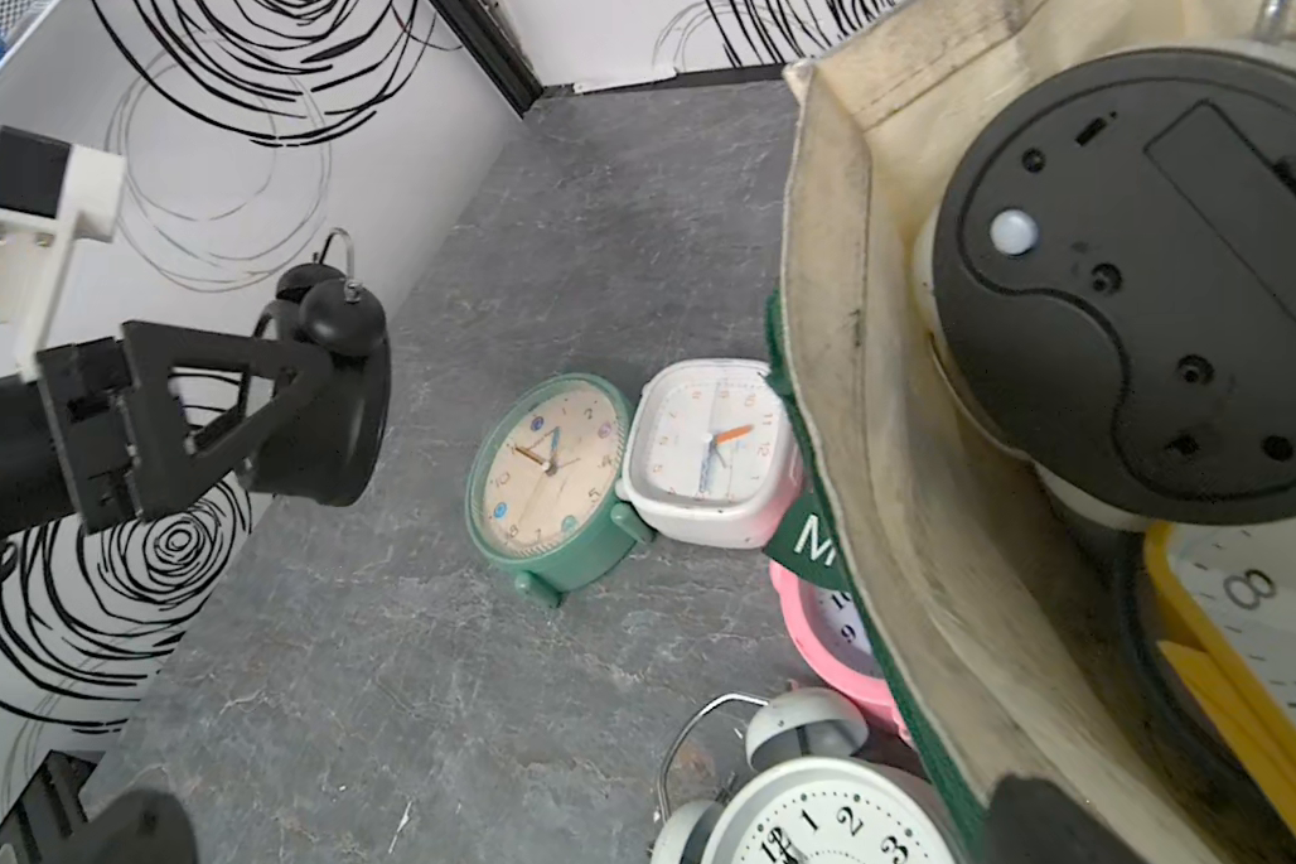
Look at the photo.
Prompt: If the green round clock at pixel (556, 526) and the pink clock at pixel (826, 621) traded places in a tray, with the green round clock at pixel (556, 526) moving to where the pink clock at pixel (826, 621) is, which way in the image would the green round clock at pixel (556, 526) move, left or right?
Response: Right.

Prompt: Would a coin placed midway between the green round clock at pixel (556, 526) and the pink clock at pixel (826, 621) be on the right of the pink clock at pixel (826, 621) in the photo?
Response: No.

